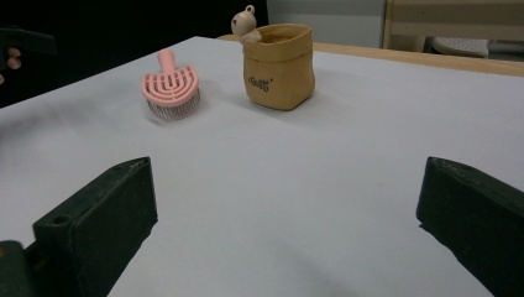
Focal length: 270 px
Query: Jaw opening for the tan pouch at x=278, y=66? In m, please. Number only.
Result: 0.08
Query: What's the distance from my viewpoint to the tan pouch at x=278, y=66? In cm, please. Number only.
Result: 27
